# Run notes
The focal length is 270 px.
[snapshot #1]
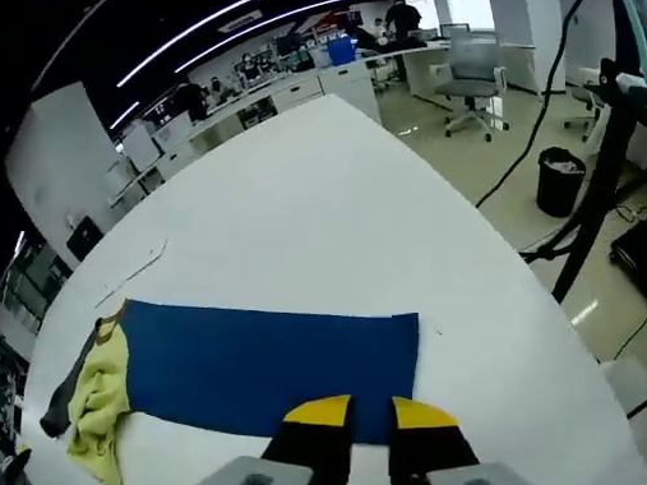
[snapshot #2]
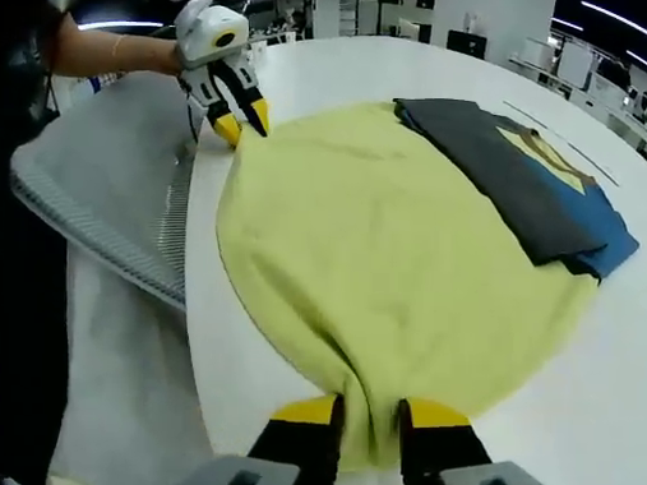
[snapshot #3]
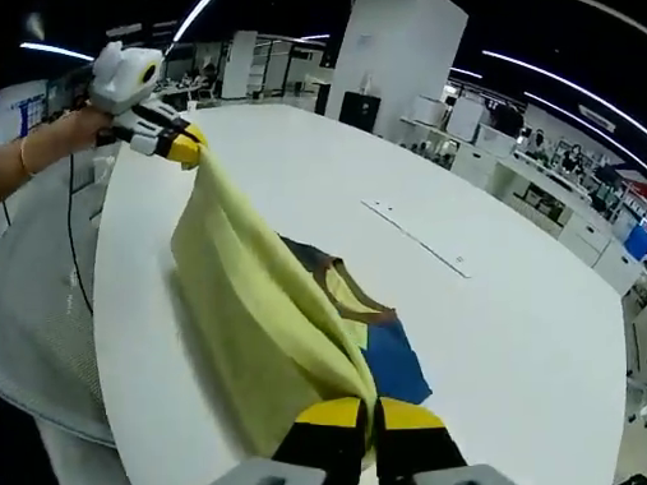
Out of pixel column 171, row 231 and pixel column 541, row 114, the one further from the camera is pixel column 541, row 114.
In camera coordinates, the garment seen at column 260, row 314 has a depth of 6 inches.
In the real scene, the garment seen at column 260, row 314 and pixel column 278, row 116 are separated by 58 inches, point to point.
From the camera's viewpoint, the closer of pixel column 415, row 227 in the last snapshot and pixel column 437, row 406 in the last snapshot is pixel column 437, row 406 in the last snapshot.
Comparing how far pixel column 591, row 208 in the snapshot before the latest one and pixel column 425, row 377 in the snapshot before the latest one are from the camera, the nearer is pixel column 425, row 377 in the snapshot before the latest one.
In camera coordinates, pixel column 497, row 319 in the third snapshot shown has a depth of 14 inches.
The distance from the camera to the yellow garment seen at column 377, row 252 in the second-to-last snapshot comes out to 7 inches.
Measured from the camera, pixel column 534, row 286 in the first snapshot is 6 inches away.
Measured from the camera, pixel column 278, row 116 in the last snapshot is 55 inches away.
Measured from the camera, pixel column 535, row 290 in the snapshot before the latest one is 5 inches away.
